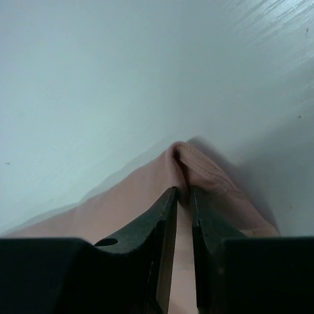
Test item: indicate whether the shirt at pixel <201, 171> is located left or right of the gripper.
Right.
